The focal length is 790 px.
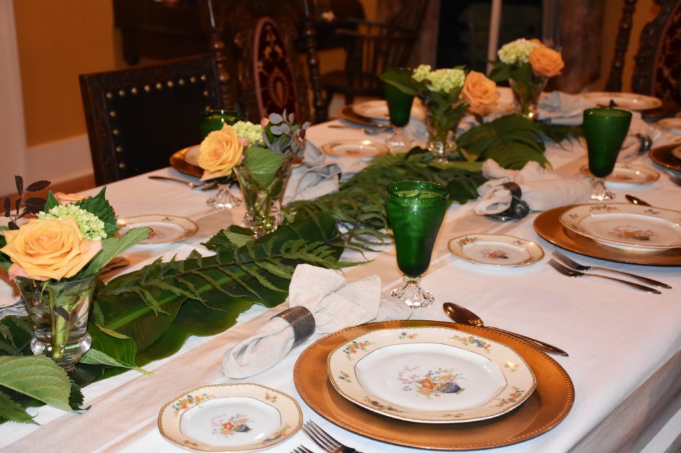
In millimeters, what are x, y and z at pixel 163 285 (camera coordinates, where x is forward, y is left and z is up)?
(1033, 230, -78)

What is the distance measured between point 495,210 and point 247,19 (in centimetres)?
119

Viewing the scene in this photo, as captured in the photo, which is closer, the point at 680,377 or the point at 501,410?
the point at 501,410

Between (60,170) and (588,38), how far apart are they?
10.1 feet

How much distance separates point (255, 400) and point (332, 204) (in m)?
0.57

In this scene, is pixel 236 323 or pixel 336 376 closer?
pixel 336 376

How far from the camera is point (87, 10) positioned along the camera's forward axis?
431 centimetres

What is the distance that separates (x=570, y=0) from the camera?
455cm

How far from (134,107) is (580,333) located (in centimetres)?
126

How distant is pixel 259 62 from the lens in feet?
7.66

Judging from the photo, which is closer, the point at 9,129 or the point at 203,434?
the point at 203,434

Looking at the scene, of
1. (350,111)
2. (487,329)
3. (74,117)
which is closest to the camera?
(487,329)

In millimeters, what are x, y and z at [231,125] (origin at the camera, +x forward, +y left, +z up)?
(1361, 188, 174)

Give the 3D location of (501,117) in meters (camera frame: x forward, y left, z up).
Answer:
(1.88, -0.38, 0.26)

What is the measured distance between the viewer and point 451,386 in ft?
2.81

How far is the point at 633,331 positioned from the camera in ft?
3.33

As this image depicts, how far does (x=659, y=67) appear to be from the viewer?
106 inches

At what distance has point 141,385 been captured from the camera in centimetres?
88

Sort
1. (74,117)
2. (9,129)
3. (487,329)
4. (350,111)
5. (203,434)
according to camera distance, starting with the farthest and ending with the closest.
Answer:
(74,117) > (350,111) > (9,129) > (487,329) > (203,434)

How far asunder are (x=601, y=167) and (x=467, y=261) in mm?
443

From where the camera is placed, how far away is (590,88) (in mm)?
4867

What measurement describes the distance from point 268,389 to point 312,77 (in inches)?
74.4

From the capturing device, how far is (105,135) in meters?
1.83
